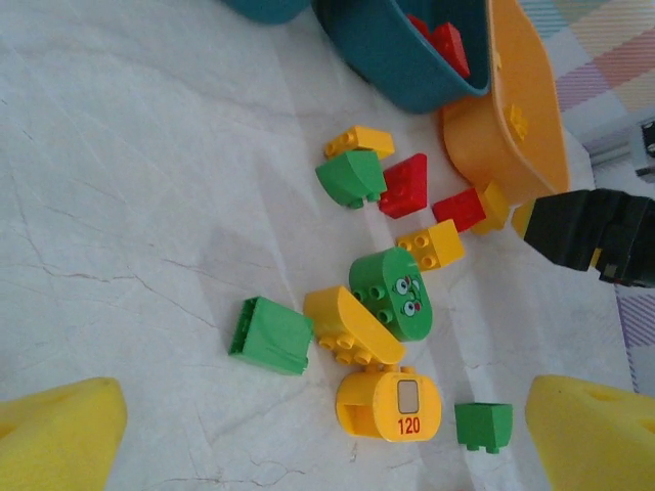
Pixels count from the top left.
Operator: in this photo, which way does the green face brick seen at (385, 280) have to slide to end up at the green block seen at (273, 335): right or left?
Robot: left
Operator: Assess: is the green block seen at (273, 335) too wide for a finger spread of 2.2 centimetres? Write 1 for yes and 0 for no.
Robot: 1
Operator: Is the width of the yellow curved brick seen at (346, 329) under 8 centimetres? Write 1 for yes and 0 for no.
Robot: 1
